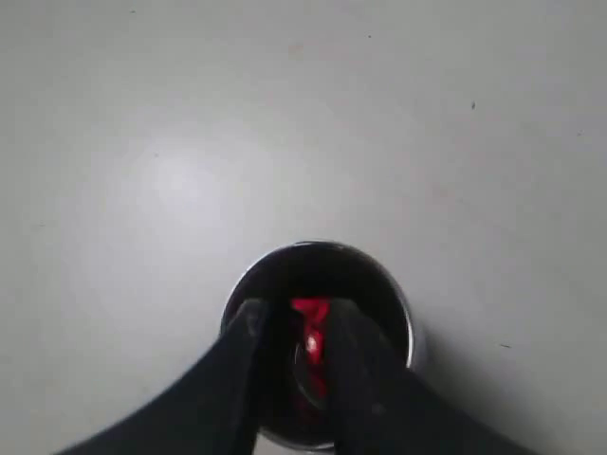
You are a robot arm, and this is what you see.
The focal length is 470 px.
Q: Nearer to camera: the surface at [453, 71], or the surface at [84, 118]? Return JSON.
A: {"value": "surface at [453, 71]"}
Q: Is the surface at [259, 49] nearer than 20 centimeters to the camera or not? Return JSON.
A: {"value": false}
Q: Quick one: how much further out is the surface at [362, 124] than the surface at [588, 154], in centimetres? Return JSON.
A: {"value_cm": 3.8}
